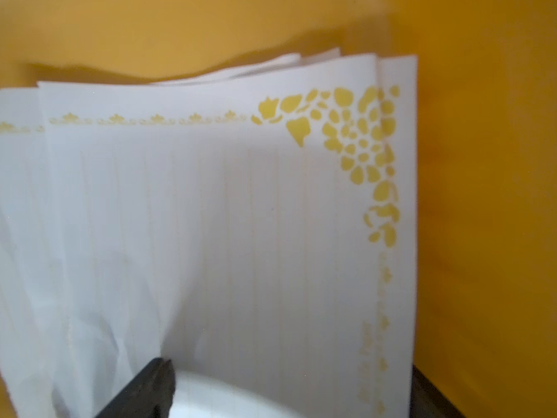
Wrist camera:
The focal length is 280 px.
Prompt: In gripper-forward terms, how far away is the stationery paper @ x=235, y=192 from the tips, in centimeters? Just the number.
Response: 1.6

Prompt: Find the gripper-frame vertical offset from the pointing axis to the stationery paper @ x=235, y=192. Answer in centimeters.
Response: up 5.4

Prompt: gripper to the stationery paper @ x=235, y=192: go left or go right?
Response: left

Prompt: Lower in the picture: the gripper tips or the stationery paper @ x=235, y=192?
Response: the gripper tips

